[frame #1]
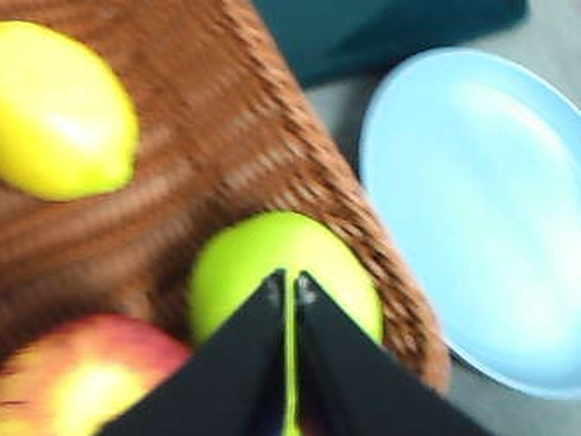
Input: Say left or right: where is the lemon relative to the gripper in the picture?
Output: left
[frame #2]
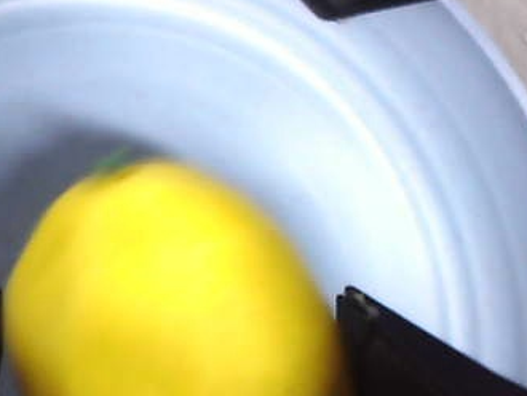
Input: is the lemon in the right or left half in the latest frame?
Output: left
